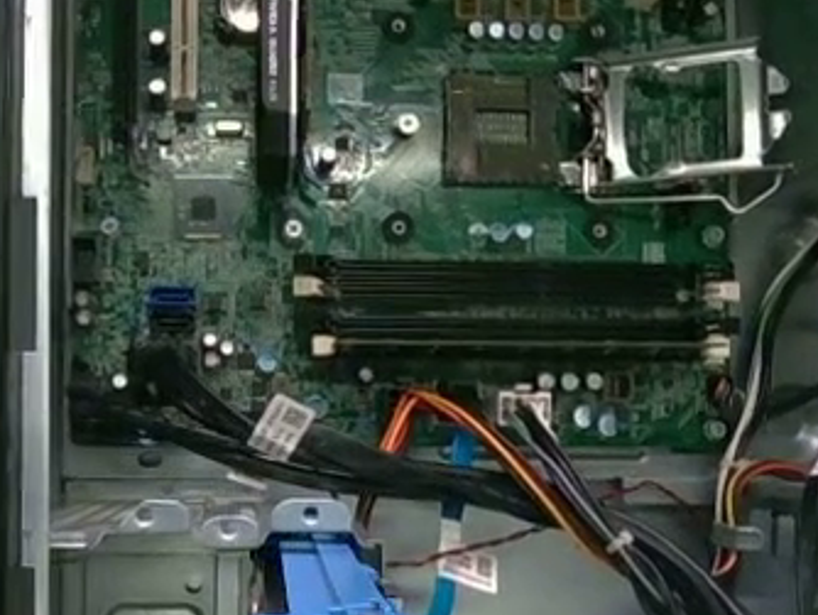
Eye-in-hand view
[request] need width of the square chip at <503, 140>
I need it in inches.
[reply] Close to 1.6 in.
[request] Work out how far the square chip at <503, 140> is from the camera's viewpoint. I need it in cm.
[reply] Roughly 35.7 cm from the viewpoint.
